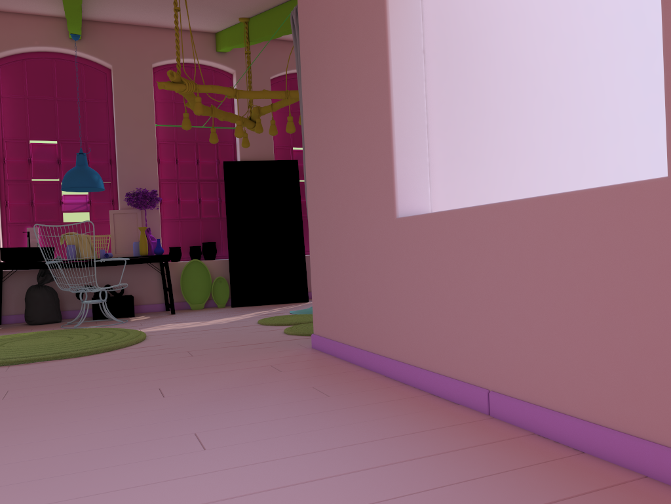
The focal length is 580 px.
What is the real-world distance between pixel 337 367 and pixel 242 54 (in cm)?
662

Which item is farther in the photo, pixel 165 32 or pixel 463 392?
pixel 165 32

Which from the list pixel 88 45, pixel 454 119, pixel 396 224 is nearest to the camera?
pixel 396 224

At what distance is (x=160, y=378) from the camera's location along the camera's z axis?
3695 millimetres

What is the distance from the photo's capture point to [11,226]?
791cm

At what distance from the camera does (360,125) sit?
143 inches

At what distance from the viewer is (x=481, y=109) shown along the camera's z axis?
3.60 meters

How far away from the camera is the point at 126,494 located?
189cm

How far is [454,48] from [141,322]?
512 cm

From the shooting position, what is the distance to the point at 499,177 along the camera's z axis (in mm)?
3645

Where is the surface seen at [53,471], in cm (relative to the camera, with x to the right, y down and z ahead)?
(-103, 78, 213)

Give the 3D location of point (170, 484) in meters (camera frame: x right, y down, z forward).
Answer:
(-0.56, 0.76, 1.95)

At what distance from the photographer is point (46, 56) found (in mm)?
8072

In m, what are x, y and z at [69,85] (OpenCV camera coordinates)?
(-3.76, -2.44, 8.21)

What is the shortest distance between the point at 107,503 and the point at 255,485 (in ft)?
1.52

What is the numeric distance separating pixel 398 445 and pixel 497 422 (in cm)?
49

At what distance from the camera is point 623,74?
13.3ft

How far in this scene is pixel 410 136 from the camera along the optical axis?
331 cm

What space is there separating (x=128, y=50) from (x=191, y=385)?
255 inches

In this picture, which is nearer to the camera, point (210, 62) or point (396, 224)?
point (396, 224)

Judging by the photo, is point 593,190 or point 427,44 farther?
point 427,44

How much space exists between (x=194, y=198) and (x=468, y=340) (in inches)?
271

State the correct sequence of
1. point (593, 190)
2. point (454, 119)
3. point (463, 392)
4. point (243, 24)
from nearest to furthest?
1. point (593, 190)
2. point (463, 392)
3. point (454, 119)
4. point (243, 24)
